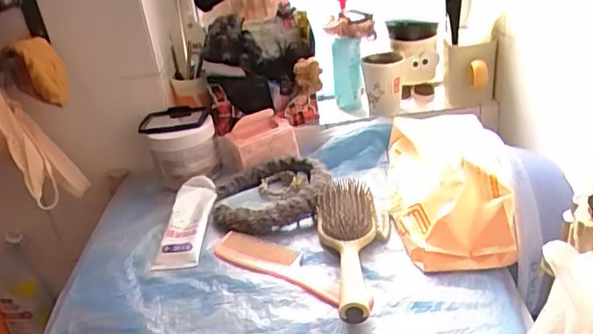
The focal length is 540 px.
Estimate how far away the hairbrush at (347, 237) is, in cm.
62.2
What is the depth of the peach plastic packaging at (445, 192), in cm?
69.2
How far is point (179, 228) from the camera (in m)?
0.702
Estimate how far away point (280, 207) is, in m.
0.717
